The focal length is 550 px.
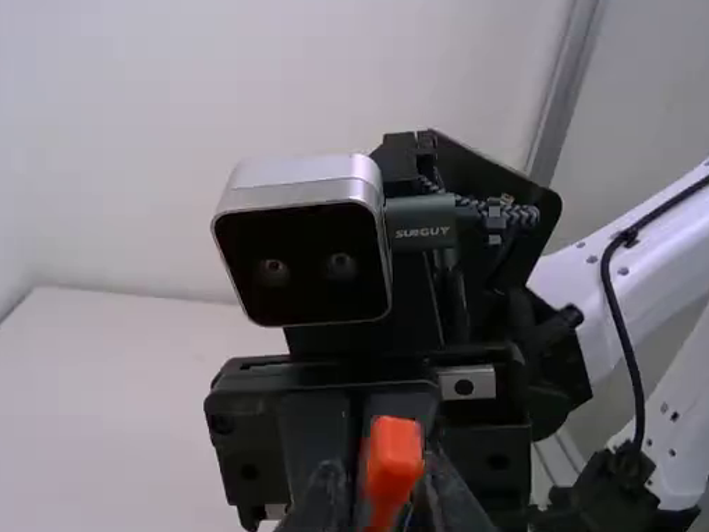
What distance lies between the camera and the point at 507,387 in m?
0.172

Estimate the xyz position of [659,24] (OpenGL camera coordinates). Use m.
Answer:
(0.442, 0.350, -0.772)

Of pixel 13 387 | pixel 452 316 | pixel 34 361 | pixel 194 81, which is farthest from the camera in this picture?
pixel 194 81

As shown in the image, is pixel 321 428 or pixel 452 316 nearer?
pixel 321 428

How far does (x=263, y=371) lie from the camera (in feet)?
0.592

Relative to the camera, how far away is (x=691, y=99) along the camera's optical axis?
0.822 m

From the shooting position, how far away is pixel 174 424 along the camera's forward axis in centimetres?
67.4

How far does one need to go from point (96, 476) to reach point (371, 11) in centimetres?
69.5

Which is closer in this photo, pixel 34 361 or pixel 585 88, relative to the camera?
pixel 34 361

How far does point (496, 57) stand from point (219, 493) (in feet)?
2.356

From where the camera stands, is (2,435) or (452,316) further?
(2,435)

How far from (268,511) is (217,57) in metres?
0.743

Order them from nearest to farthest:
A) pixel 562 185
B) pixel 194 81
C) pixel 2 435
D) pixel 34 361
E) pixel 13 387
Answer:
pixel 2 435
pixel 13 387
pixel 34 361
pixel 194 81
pixel 562 185

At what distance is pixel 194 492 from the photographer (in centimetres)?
58.2

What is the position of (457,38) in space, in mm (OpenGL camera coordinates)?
(155, 341, -817)

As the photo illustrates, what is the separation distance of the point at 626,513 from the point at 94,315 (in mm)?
783

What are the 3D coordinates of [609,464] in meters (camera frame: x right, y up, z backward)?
(0.211, -0.164, -0.431)

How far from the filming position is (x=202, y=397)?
727 millimetres

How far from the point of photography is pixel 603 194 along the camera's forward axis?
893mm

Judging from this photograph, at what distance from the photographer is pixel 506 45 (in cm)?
82.7

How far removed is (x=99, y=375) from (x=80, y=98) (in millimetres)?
396

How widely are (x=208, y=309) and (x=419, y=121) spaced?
0.470m

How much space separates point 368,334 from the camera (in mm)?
182
